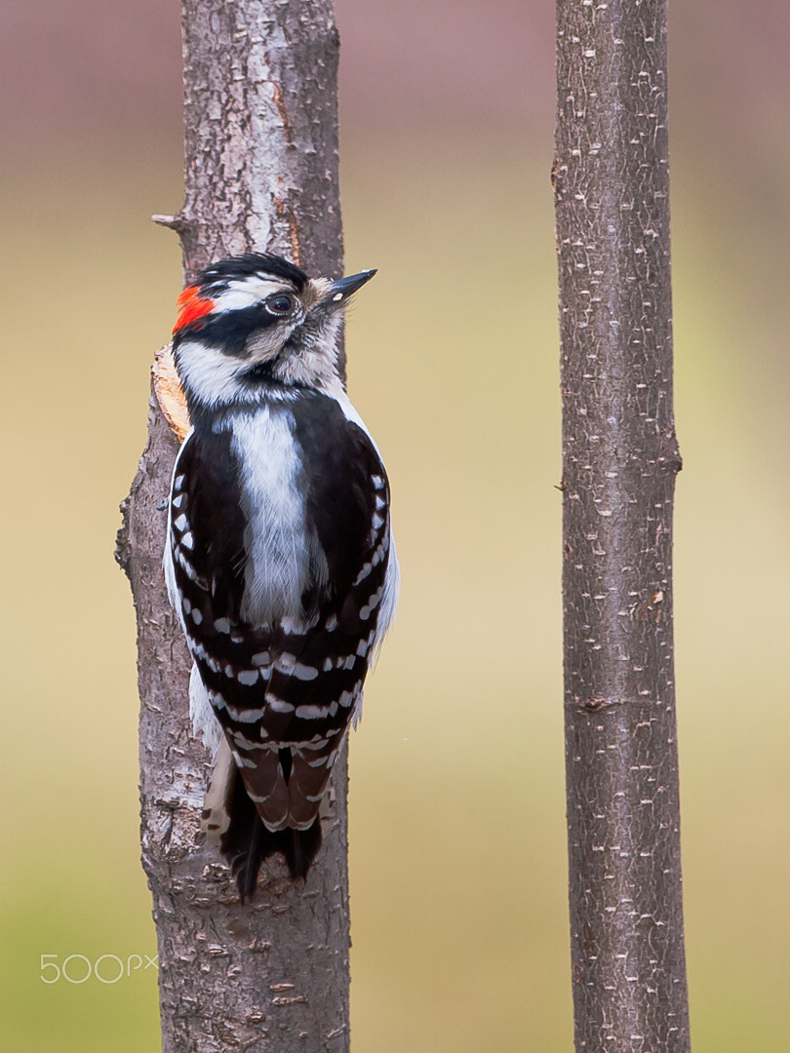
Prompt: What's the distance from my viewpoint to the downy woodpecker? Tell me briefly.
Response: In camera coordinates, the downy woodpecker has a depth of 37.6cm.

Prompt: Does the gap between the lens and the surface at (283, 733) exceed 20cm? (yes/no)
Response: Yes

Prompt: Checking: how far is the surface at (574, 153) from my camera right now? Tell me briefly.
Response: In this image, the depth of the surface at (574, 153) is roughly 38.5cm.

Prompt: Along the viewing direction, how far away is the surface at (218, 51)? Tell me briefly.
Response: The distance from the camera to the surface at (218, 51) is 39.5cm.

